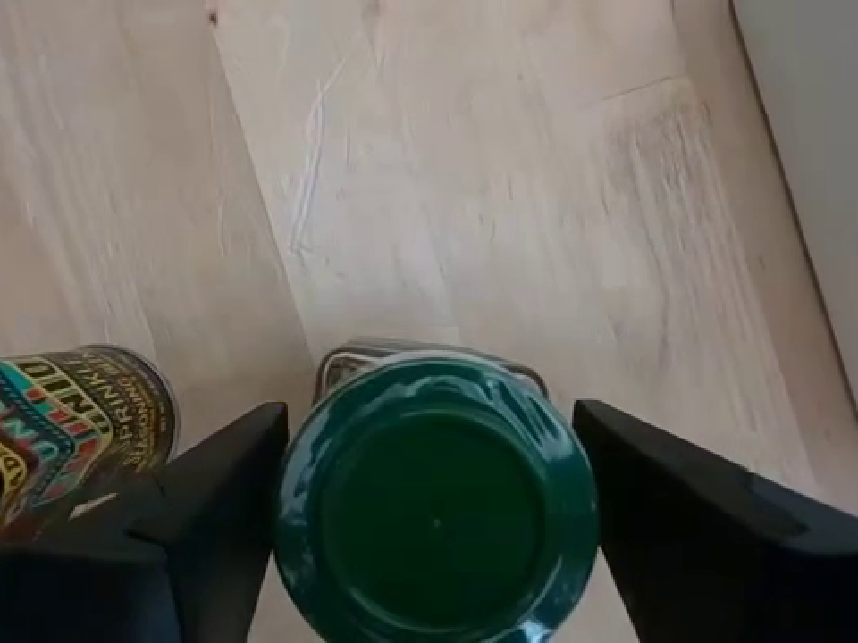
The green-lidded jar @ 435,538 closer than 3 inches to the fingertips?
yes
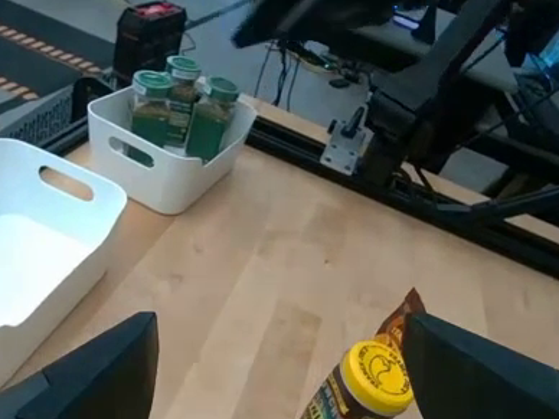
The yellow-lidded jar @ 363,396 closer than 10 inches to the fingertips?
yes
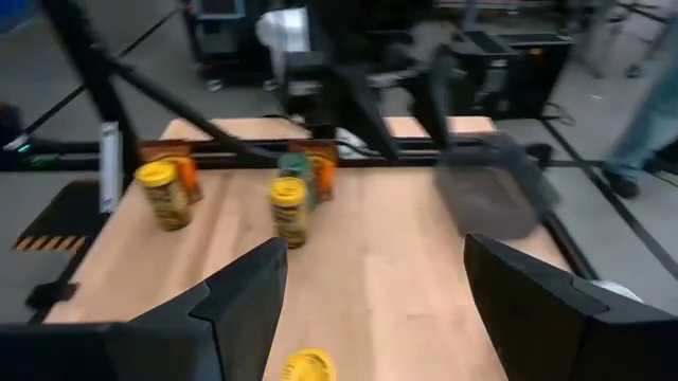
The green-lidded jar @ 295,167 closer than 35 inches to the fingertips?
yes
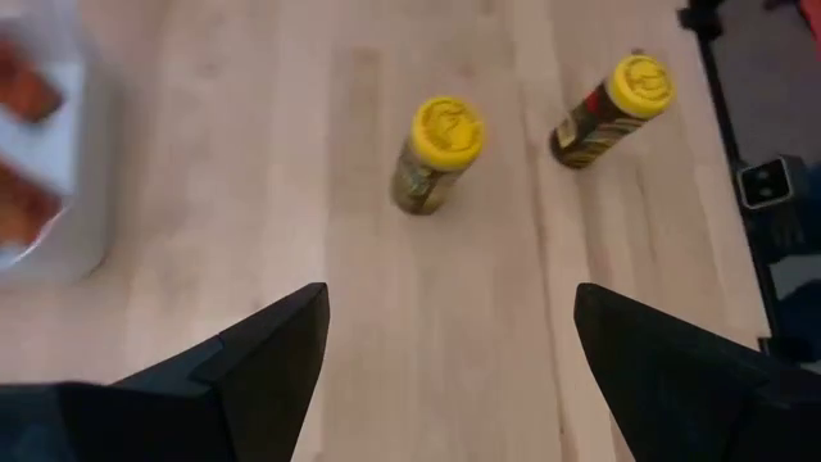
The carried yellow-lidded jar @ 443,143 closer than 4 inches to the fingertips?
no
